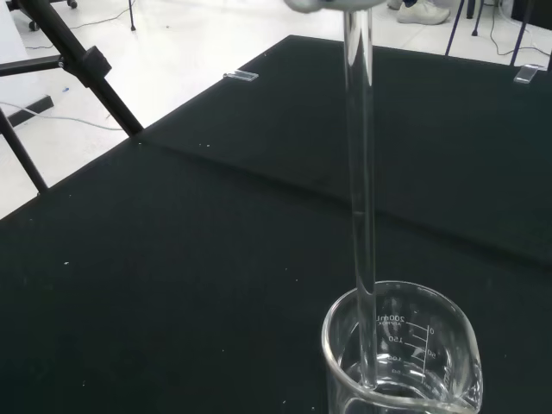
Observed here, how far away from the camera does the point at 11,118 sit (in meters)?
2.24

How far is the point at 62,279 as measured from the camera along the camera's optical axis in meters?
0.43

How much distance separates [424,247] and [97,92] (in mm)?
396

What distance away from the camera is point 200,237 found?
451 mm

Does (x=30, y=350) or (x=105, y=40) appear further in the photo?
(x=105, y=40)

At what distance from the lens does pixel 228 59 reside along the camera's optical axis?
2658 millimetres

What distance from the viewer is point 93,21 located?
3.31 meters

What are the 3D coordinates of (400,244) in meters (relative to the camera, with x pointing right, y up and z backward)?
(0.098, -0.029, -0.423)

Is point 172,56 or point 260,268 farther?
point 172,56

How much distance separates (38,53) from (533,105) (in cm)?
294.7

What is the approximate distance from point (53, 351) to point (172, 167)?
0.747 ft

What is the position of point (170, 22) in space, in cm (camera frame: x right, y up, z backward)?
(-64.3, 110.2, -315.3)

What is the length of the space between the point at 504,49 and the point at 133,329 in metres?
2.50

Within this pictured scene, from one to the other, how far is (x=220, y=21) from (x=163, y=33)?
13.14 inches

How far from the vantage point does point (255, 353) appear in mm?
353

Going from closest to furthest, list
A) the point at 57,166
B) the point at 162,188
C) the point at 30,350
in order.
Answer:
the point at 30,350 < the point at 162,188 < the point at 57,166

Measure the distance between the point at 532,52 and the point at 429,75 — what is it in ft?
6.77

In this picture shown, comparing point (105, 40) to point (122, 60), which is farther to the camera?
point (105, 40)

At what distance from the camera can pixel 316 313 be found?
14.77 inches

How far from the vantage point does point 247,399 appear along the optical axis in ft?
1.07

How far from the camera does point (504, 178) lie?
0.48m

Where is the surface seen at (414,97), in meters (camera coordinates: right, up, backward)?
(0.158, 0.129, -0.614)

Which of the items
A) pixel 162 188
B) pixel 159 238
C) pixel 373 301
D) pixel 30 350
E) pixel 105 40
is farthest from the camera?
pixel 105 40
